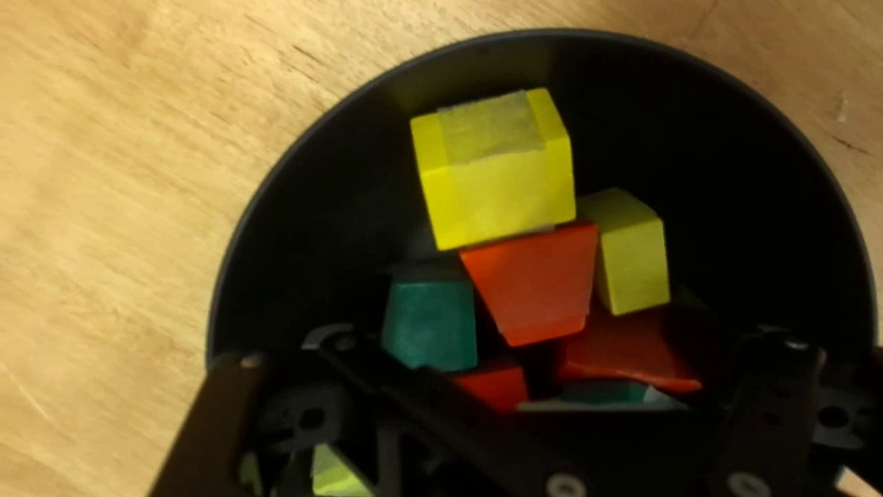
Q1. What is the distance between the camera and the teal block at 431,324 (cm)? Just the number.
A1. 16.0

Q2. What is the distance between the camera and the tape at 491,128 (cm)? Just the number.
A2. 13.0

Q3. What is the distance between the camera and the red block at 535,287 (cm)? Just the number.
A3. 14.7

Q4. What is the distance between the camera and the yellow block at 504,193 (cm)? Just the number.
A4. 13.1

